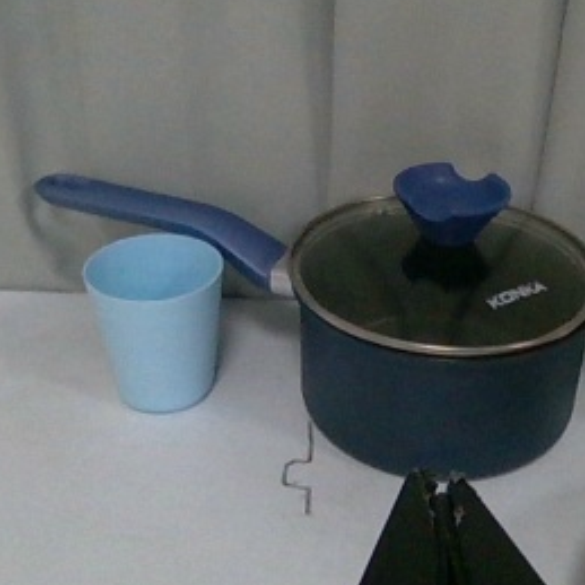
Please provide the camera-relative position of the lid as an (x, y, z) triple in inches, using the convention x right, y down, z forward. (3.7, 0.0, 18.2)
Estimate where the light blue cup is relative to the camera in 3D, returning x, y, z in inches with axes x right, y down, z forward. (-3.8, 1.9, 20.0)
